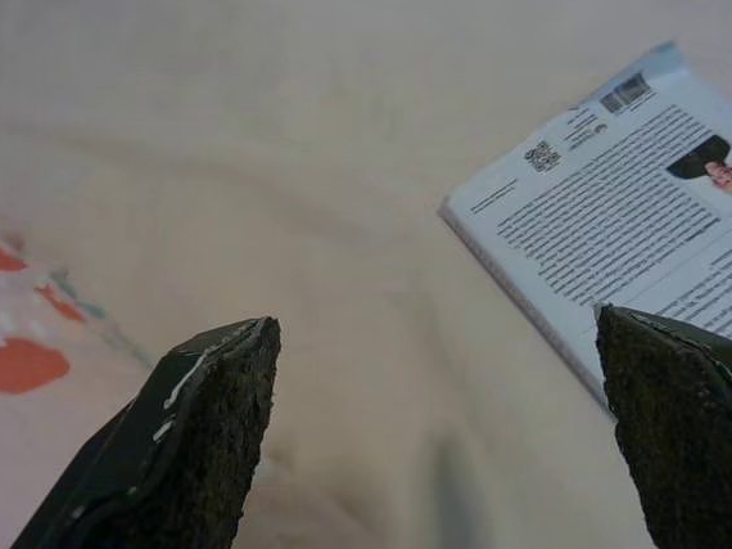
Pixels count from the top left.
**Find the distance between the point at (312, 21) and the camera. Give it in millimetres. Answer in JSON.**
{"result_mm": 396}

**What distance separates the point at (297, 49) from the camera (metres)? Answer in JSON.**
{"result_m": 0.385}

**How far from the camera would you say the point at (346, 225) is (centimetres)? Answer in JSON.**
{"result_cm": 29.9}

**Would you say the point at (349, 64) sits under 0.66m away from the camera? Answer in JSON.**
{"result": true}

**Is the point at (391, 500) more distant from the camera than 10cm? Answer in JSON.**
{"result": true}

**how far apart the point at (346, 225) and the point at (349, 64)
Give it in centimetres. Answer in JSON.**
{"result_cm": 13.3}

